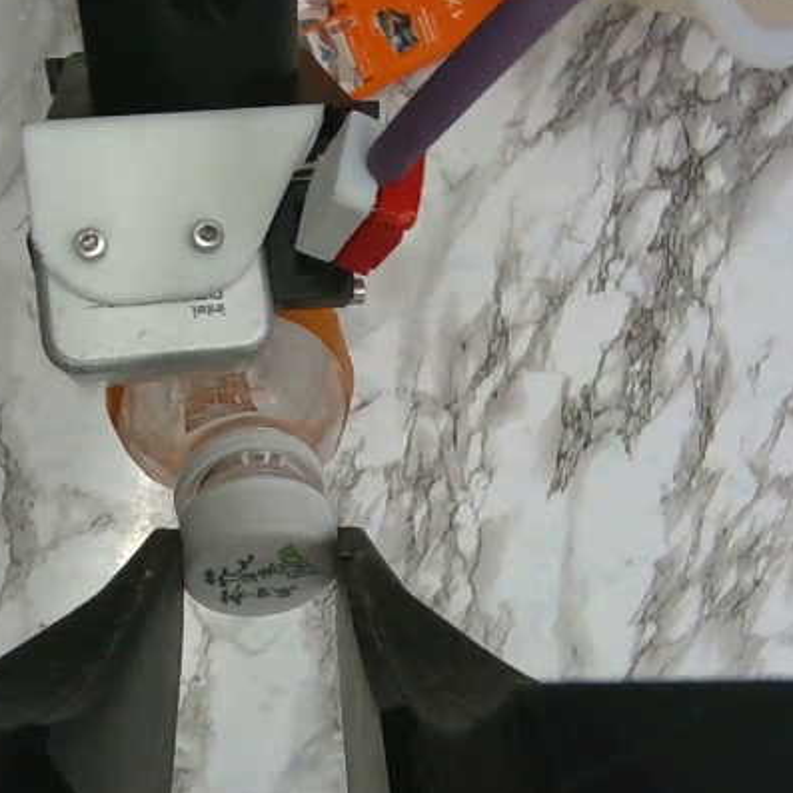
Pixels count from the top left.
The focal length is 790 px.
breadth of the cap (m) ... 0.028
